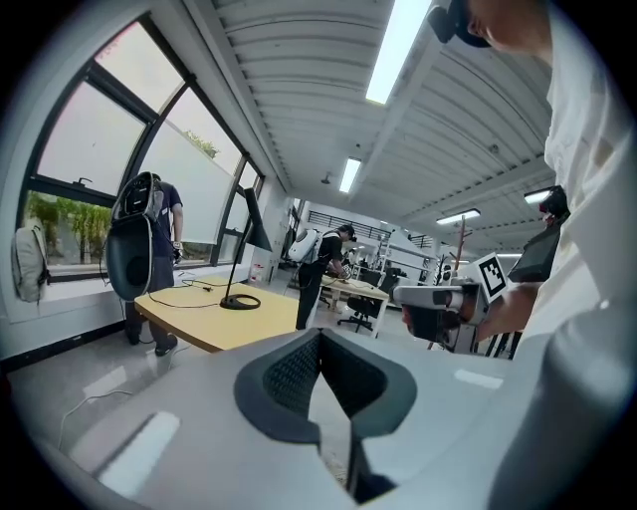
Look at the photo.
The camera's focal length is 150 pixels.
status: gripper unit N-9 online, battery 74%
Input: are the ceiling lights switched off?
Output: No, they're on.
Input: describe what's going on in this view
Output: It's a bright indoor workspace with large windows on the left and a ribbed white ceiling with strip lights. Two people wearing backpacks stand near tables, and another person in a white top is close to the camera on the right. Dark gripper jaws are in the foreground.
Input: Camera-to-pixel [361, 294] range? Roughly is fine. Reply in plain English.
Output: Depth: 183 centimeters.
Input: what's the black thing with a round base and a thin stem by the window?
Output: A desk lamp.
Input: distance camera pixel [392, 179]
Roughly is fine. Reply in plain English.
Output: I'd say 270 centimeters.
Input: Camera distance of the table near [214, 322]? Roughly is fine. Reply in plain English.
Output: Looks like 44 centimeters.
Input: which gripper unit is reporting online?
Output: N-9
